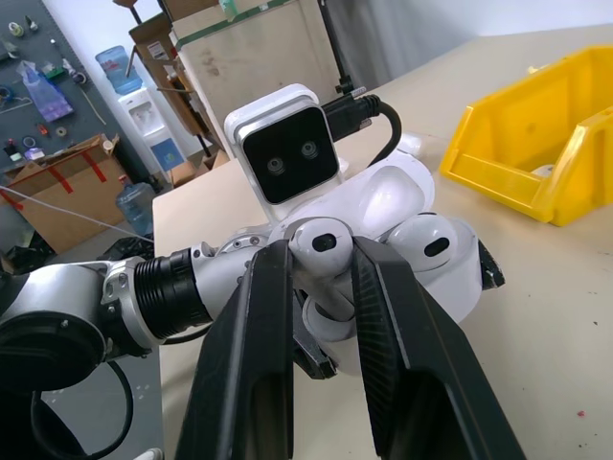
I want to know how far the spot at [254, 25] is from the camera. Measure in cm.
~101.9 cm.
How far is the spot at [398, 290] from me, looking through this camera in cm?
~7.1 cm.
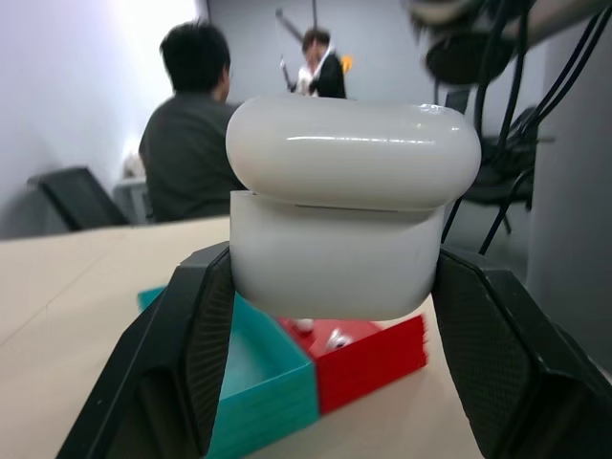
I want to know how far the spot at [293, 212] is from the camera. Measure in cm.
~8.4 cm.
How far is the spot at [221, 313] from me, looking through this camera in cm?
~8.2 cm.
